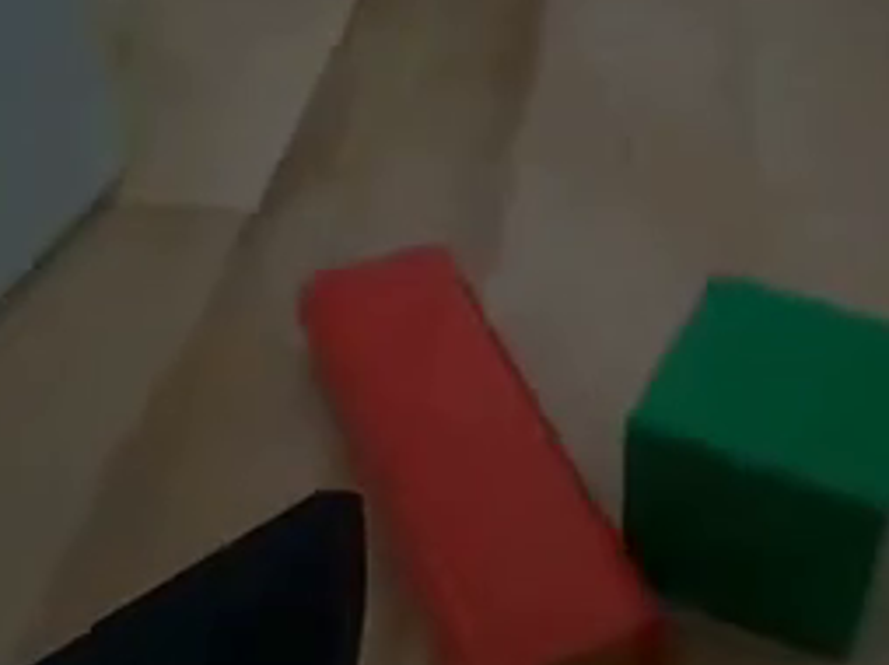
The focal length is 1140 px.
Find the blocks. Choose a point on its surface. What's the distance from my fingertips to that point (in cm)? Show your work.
Where the fingertips would meet: pixel (651, 547), depth ≈ 11.0 cm
Blocks: pixel (785, 463), depth ≈ 12.4 cm
Ahead = object depth - fingertip depth = 12.4 - 11.0 = 1.4 cm
Right of the fingertips ≈ 1.6 cm
Down from the fingertips ≈ -0.7 cm
Straight-line distance = √(ahead² + right² + down²) = √(1.4² + 1.6² + (-0.7)²) = 2.2 cm
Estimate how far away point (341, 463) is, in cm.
16.4
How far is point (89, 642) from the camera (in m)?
0.07
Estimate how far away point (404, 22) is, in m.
0.26
